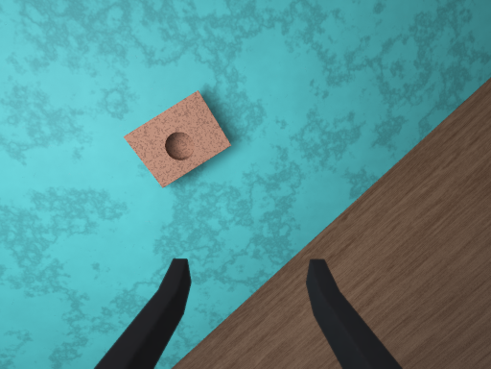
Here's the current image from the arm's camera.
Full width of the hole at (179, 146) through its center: 37 millimetres
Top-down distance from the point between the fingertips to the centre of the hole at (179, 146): 57 millimetres
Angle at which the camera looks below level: 70°
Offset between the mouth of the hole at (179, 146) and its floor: 18 millimetres
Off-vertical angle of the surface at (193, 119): 90°
